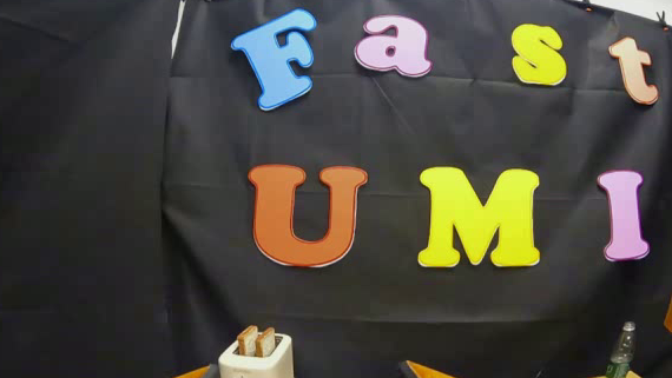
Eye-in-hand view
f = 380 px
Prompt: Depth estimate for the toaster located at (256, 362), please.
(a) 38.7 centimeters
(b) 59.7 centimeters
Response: b

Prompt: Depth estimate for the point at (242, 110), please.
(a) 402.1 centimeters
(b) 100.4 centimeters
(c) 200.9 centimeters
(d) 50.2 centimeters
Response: b

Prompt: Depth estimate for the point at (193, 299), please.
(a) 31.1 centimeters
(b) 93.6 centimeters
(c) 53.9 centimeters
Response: b

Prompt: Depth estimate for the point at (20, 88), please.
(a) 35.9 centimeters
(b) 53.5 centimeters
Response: b

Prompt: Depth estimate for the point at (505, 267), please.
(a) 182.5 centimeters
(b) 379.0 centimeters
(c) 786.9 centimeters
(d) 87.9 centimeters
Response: d

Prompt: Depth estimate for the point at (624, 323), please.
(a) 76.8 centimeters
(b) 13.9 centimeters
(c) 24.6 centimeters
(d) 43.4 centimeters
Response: a

